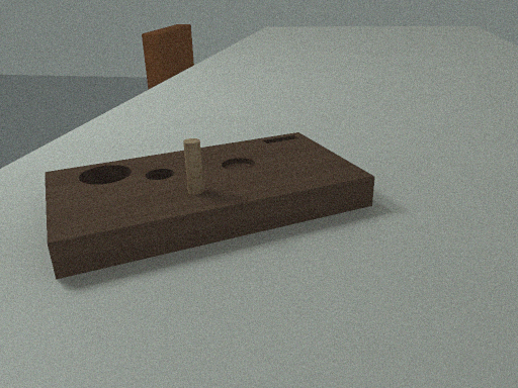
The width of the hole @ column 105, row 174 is 2.9 cm.
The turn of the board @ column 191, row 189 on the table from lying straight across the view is 23 degrees.
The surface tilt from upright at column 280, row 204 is 0 degrees.
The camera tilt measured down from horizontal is 25 degrees.
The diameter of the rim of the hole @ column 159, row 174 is 1.7 cm.
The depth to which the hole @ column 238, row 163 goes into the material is 0.3 cm.
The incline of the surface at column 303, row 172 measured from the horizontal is 0 degrees.
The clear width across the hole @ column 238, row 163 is 2.0 cm.
